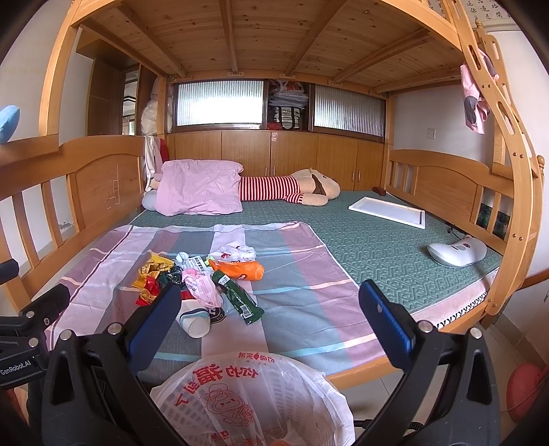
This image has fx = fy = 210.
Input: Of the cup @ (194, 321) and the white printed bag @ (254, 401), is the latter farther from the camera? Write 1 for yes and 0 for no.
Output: 0
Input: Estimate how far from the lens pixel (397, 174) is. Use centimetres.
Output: About 159.8 centimetres
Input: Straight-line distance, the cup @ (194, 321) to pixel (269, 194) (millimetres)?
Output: About 1047 millimetres
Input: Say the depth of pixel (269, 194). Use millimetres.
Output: About 1333 millimetres
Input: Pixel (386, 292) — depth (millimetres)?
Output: About 518 millimetres
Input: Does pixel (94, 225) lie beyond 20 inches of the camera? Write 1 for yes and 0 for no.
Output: 1
